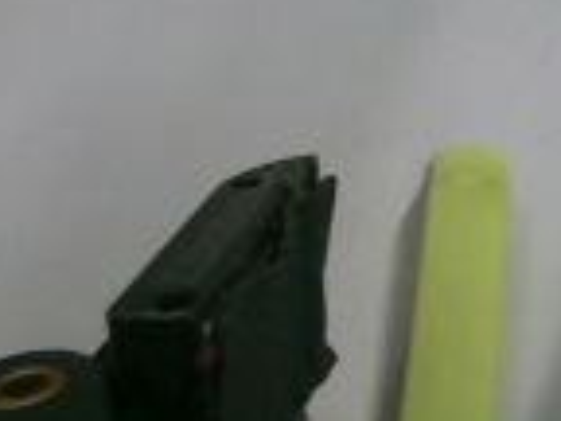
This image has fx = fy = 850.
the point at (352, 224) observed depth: 6 inches.
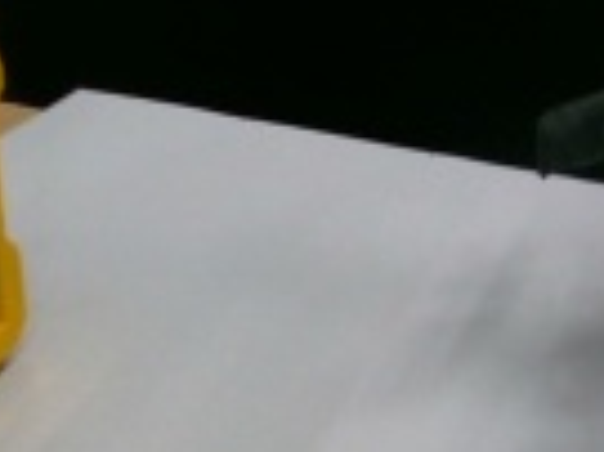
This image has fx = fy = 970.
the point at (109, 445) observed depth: 14 inches.
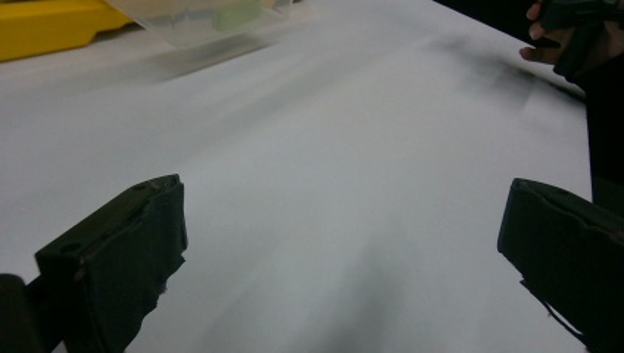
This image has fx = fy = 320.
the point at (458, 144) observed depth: 10 inches.
